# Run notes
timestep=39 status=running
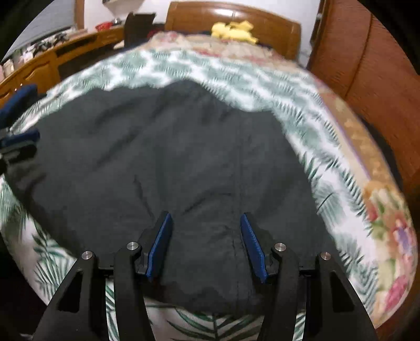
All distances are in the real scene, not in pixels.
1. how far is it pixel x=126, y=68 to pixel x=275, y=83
about 572 millimetres
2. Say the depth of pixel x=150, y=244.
about 78 millimetres
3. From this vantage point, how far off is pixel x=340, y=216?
about 167 millimetres
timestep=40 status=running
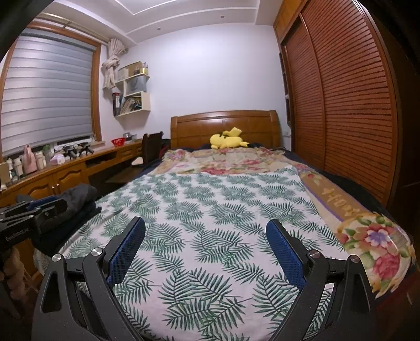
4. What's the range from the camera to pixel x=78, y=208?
about 497 millimetres
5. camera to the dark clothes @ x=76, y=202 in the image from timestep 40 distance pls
about 493 millimetres
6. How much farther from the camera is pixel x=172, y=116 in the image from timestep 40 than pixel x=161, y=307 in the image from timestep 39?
2105 millimetres
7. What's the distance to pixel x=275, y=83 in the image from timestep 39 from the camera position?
about 492 millimetres
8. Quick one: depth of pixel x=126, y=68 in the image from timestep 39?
about 473 millimetres
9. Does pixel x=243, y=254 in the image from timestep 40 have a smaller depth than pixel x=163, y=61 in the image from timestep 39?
yep
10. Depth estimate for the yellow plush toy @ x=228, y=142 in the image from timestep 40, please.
about 1868 millimetres
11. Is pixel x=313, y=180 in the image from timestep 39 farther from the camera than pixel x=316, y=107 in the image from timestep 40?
nope
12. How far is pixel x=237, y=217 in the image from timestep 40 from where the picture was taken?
about 592 millimetres
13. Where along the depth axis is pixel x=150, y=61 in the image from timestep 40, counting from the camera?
about 1958 millimetres
